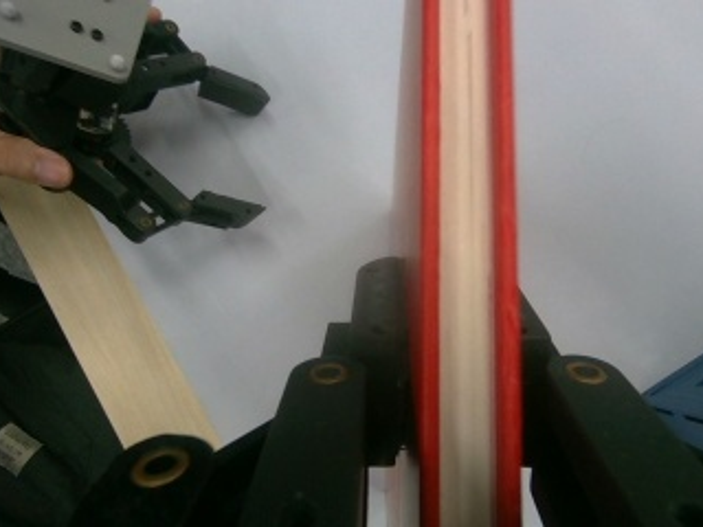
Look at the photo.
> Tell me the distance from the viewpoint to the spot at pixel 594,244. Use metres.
~0.290 metres.
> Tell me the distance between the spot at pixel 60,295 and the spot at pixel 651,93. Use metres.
~0.426 metres.
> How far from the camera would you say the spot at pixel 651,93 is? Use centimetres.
~30.1 centimetres.
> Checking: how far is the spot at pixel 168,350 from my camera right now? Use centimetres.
~33.0 centimetres.
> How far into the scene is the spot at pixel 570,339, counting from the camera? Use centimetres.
~28.4 centimetres.
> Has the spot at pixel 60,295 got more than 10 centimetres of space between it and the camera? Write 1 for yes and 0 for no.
1
